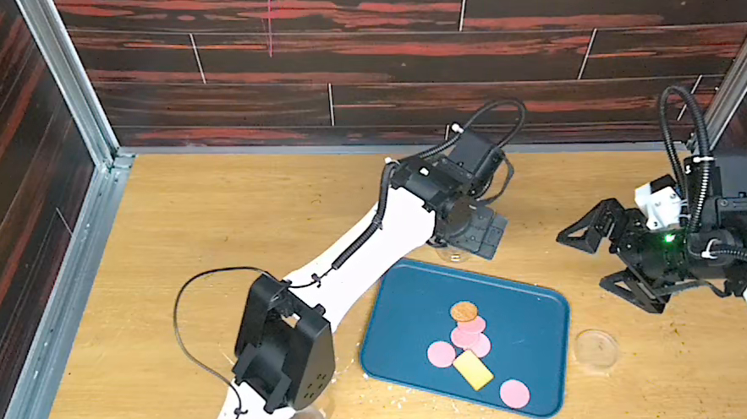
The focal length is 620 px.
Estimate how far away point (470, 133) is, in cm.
77.6
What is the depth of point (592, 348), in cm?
95.6
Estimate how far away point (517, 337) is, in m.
0.963
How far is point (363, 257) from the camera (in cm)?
63.3
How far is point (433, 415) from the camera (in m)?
0.895
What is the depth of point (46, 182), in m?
1.044
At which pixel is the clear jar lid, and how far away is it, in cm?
(597, 351), 95.6 cm
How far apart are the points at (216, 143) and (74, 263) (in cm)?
35.2
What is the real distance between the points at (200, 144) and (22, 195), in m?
0.367
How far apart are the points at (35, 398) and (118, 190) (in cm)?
41.3
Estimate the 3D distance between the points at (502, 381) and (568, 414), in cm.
10.1
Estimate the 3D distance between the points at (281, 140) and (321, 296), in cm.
69.2
